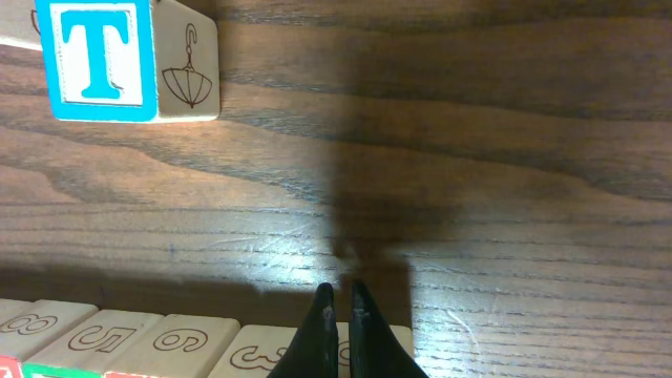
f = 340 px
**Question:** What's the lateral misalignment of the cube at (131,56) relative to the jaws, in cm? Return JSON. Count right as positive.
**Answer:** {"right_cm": -4.6}

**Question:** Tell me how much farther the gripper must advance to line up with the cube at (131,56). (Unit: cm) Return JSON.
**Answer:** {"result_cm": 1.1}

